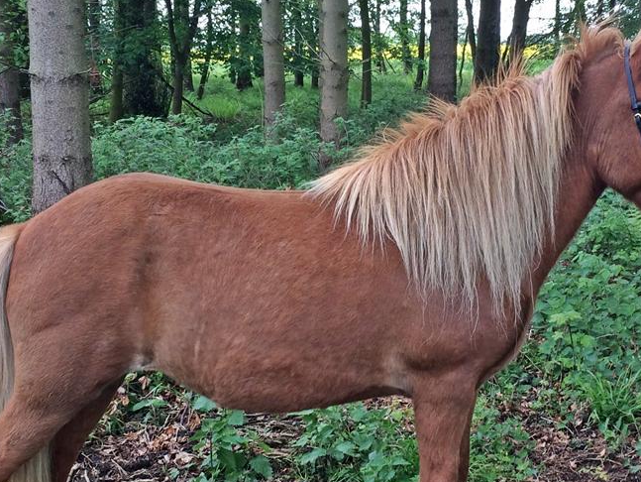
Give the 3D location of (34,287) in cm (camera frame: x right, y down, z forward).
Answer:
(-116, 19, 295)

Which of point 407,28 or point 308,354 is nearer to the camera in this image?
point 308,354

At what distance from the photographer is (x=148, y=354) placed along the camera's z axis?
3.00m

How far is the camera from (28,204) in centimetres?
671

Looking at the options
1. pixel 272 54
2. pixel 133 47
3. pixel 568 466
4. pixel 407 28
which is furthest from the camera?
pixel 407 28

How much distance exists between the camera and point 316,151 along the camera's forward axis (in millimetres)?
8476

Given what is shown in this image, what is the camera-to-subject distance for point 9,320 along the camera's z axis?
9.98 feet

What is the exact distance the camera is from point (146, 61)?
1754 cm

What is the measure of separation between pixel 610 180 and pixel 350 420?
220 cm

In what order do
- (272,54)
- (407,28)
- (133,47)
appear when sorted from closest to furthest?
1. (272,54)
2. (133,47)
3. (407,28)

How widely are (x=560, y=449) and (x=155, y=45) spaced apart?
15.7 meters

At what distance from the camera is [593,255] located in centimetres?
587

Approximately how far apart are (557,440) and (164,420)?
250 cm

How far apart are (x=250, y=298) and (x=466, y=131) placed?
3.88 feet

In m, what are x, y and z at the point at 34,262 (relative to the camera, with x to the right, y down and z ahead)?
(-1.17, 0.10, 2.99)

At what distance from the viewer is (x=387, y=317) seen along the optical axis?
288 centimetres

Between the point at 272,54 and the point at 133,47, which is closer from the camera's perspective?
the point at 272,54

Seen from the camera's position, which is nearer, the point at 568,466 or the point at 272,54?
the point at 568,466

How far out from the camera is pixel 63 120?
5.08 metres

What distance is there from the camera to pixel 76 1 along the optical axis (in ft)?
16.4

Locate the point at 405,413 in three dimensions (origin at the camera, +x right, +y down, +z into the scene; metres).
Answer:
(0.55, 1.11, 4.37)

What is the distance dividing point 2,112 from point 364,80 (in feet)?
37.3

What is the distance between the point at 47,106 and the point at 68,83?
0.71 feet
